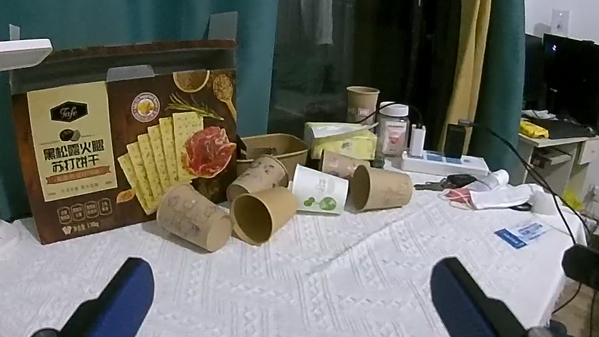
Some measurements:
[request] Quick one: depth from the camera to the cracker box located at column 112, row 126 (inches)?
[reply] Approximately 17.4 inches
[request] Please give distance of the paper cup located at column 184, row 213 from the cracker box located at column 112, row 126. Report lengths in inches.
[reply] Approximately 6.0 inches
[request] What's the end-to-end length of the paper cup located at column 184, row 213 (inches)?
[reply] Approximately 4.0 inches
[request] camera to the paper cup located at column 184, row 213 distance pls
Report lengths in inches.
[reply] Approximately 17.5 inches
